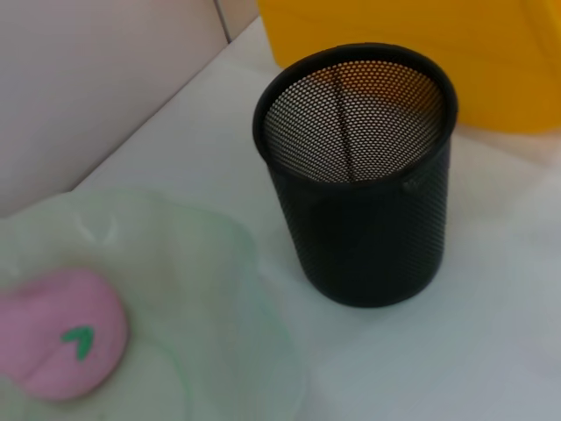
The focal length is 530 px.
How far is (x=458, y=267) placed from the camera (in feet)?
0.929

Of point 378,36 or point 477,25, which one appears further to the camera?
point 378,36

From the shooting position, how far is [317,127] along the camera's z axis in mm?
271

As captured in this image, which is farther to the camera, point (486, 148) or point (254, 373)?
point (486, 148)

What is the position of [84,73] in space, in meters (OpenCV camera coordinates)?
(-0.123, -0.090, 0.347)

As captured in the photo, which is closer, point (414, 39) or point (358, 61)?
point (358, 61)

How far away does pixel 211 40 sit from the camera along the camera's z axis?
0.424 m

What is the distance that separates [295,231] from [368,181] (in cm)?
6.2

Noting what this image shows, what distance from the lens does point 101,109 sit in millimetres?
370

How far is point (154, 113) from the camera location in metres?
0.411

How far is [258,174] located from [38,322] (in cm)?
15.9

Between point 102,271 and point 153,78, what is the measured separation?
0.159 meters

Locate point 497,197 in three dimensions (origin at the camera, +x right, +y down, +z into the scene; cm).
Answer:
(12.5, -0.8, 30.2)

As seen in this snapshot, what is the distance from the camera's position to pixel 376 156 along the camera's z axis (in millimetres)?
291

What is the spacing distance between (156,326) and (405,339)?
13.4cm

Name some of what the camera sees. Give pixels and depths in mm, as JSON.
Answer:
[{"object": "peach", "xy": [57, 331], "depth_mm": 258}, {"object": "green fruit plate", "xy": [202, 288], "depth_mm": 303}]

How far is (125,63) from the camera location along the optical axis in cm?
36.9

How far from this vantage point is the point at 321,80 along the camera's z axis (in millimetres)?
253
